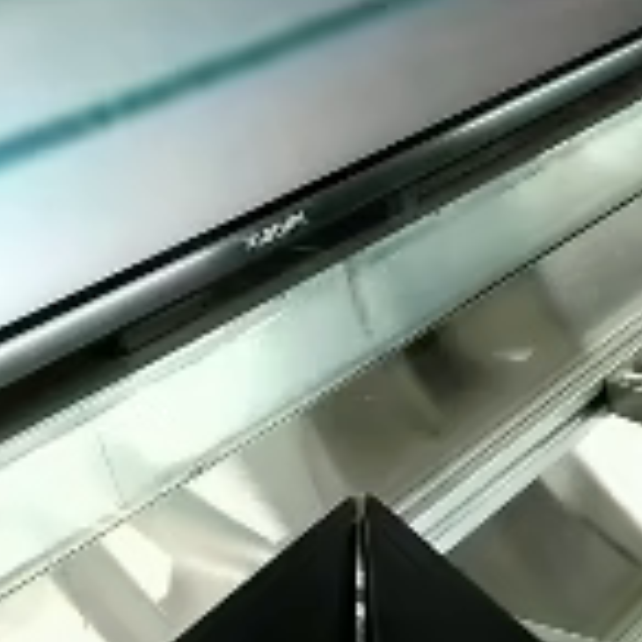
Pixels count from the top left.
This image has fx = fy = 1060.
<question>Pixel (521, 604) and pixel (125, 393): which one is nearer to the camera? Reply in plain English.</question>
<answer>The closer one is pixel (125, 393).</answer>
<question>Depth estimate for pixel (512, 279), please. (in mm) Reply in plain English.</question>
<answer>It's about 436 millimetres away.</answer>
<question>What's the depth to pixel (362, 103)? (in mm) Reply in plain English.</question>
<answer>It's about 408 millimetres away.</answer>
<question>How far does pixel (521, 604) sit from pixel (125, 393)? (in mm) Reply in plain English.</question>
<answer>Just about 203 millimetres.</answer>
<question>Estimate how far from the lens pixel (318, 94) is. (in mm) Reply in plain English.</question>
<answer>It's 395 millimetres away.</answer>
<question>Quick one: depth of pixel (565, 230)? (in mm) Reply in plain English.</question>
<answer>Roughly 455 millimetres.</answer>
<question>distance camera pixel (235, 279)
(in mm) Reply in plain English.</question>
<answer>Estimated at 374 millimetres.</answer>
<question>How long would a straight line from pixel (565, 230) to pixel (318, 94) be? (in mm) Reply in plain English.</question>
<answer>It's about 130 millimetres.</answer>
